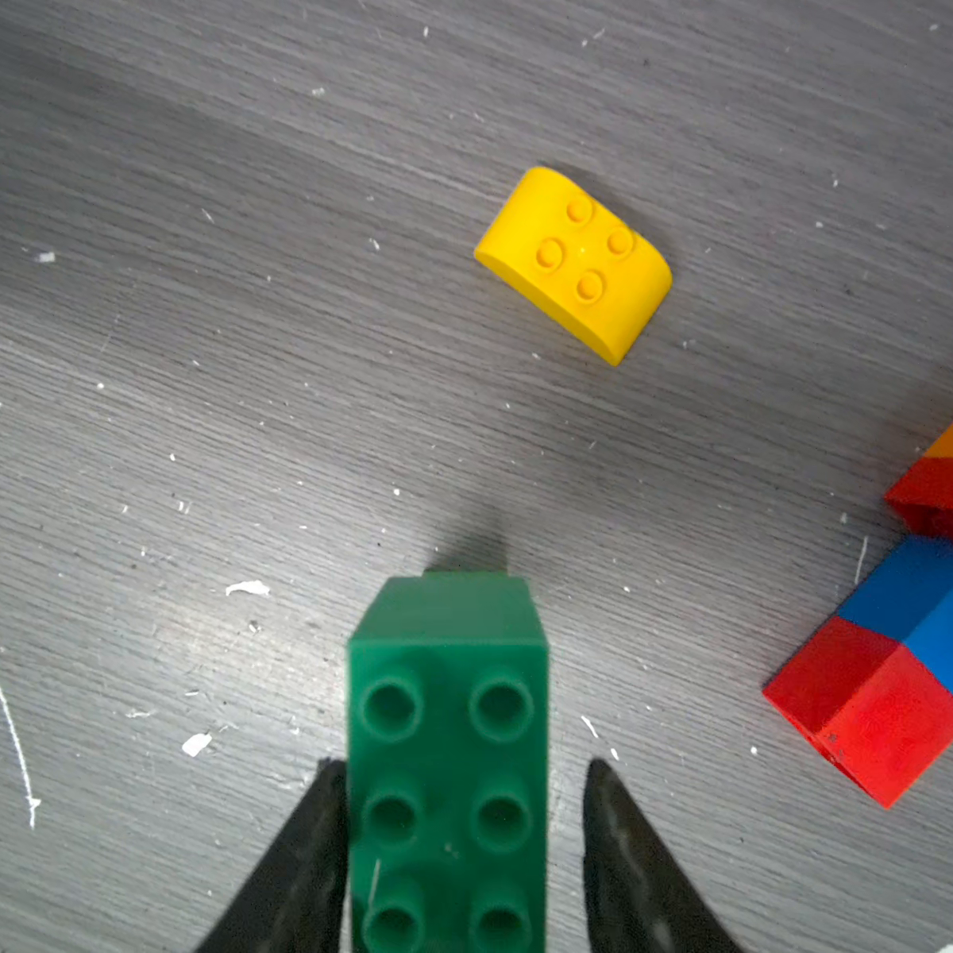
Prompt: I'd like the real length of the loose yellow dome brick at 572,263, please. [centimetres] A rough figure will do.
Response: Approximately 6 cm

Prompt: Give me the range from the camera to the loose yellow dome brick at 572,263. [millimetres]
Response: Approximately 169 mm

